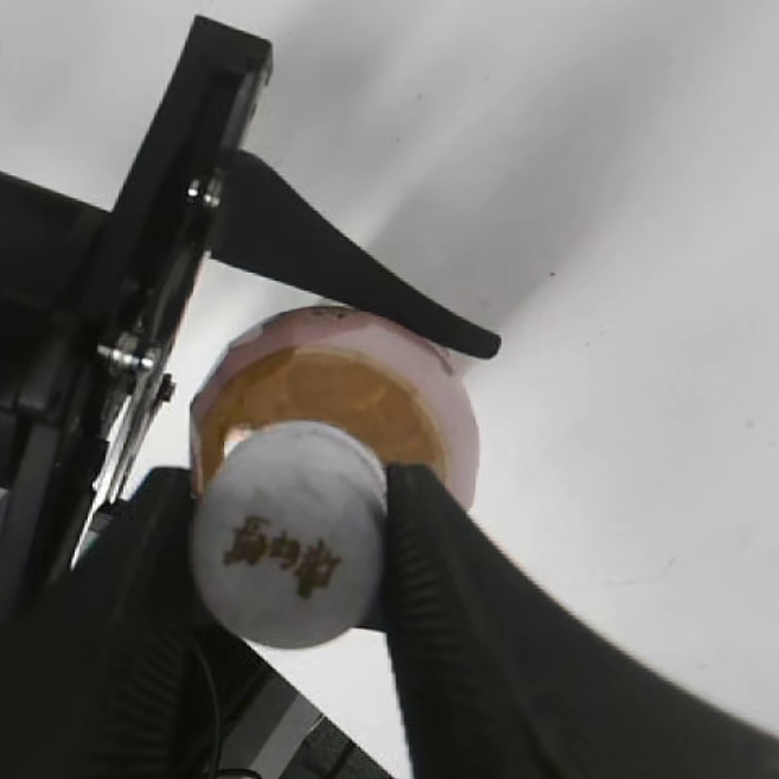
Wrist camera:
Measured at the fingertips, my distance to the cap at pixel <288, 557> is 0.012 meters.
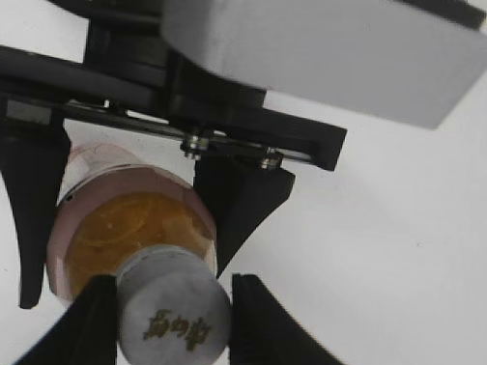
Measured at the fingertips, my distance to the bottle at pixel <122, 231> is 0.036 meters.
